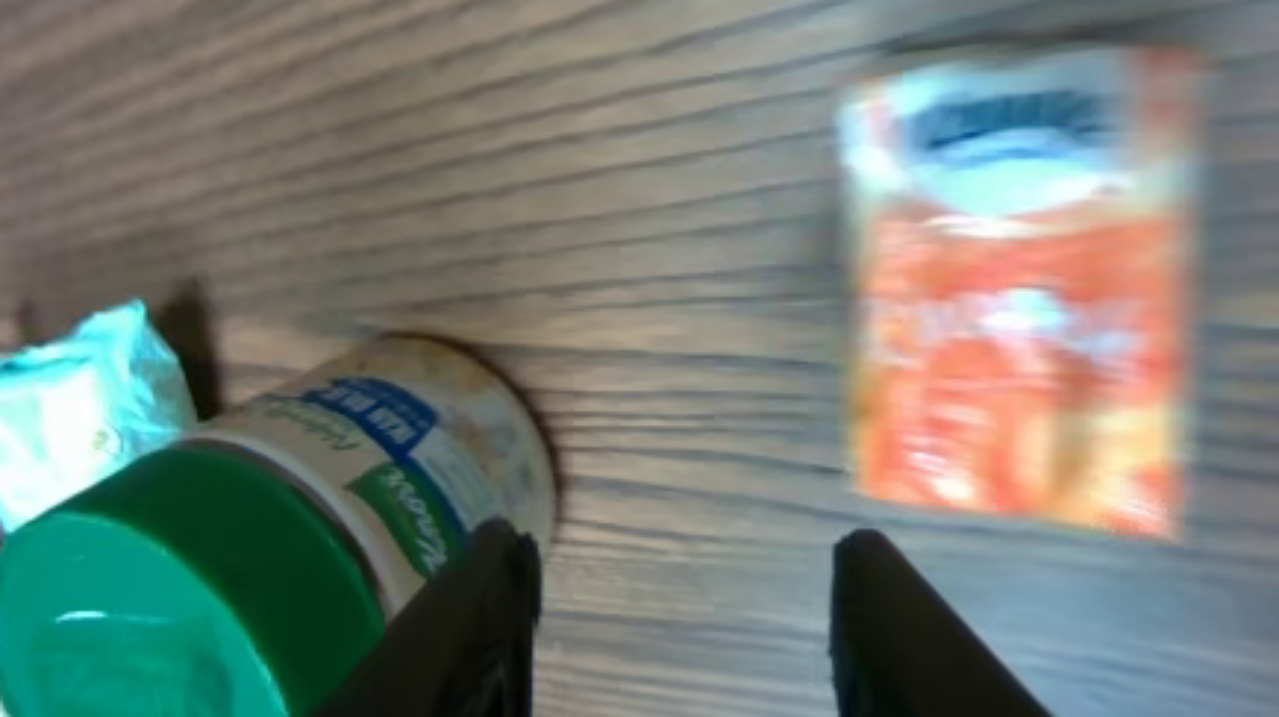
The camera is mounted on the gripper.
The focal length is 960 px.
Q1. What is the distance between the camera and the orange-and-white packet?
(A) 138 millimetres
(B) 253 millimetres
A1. (A)

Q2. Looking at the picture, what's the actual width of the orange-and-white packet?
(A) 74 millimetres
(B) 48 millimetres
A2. (B)

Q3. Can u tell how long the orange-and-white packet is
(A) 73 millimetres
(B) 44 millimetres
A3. (A)

